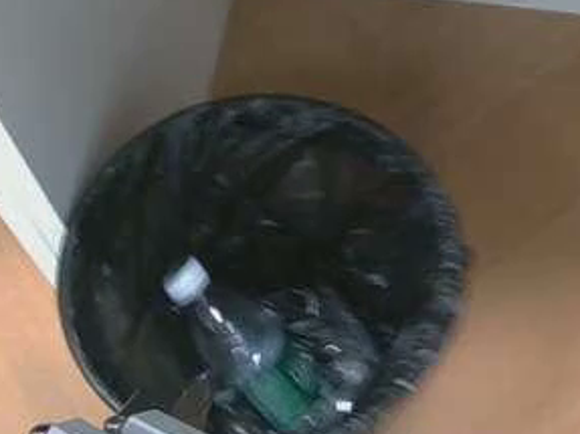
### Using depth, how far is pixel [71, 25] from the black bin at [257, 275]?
28.6 centimetres

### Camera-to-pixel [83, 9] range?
52.5 centimetres

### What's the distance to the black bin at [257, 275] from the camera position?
70.8 centimetres

